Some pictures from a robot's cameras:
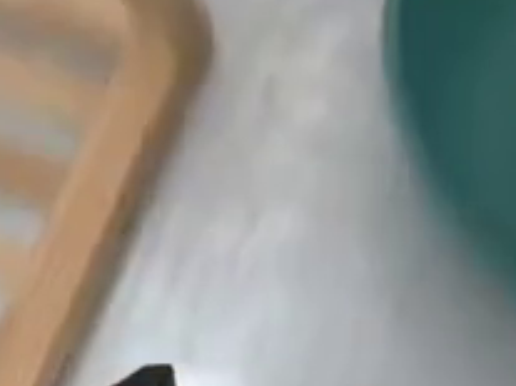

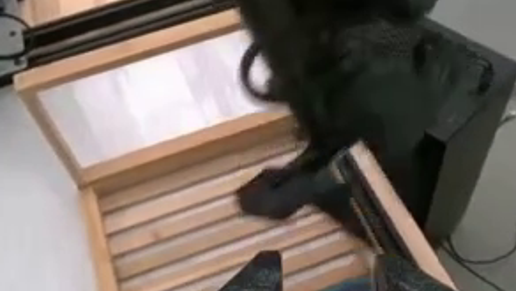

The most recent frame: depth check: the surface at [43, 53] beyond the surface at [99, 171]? yes
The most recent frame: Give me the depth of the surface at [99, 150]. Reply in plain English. The camera is 0.669 meters from the surface at [99, 150].
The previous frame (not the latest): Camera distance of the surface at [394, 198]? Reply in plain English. It's about 0.251 meters away.
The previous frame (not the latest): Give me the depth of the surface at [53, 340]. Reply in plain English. That's 0.226 meters.
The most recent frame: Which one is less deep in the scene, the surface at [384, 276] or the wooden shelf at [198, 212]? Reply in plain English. The surface at [384, 276] is closer.
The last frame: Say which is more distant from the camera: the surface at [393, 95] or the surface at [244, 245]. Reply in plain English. Probably the surface at [244, 245].
